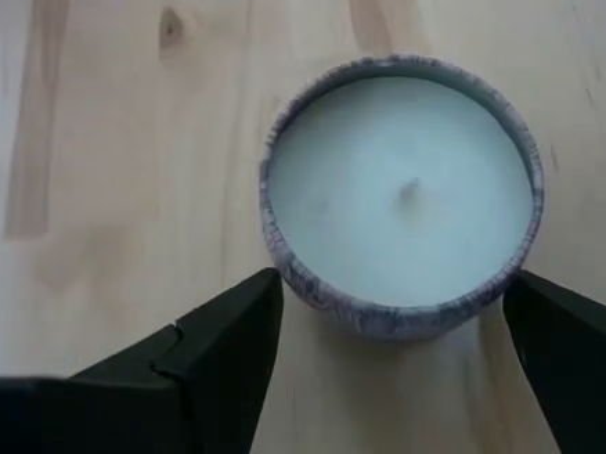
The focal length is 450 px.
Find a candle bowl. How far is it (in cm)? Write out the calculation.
Pixel: (401, 193)
Edges: (271, 132), (523, 258)
Size in pixels = √((523 − 271)² + (258 − 132)²) = 282 px
Real size ≈ 5.9 cm
Depth = focal length × real size / size in pixels = 450 × 5.9 / 282 = 9.4 cm
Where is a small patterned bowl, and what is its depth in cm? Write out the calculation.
Pixel: (381, 321)
Edges: (271, 131), (523, 257)
Size in pixels = √((523 − 271)² + (257 − 131)²) = 282 px
Real size ≈ 5.9 cm
Depth = focal length × real size / size in pixels = 450 × 5.9 / 282 = 9.4 cm
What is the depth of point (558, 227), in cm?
12.5
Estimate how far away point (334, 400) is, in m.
0.110
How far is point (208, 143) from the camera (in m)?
0.134
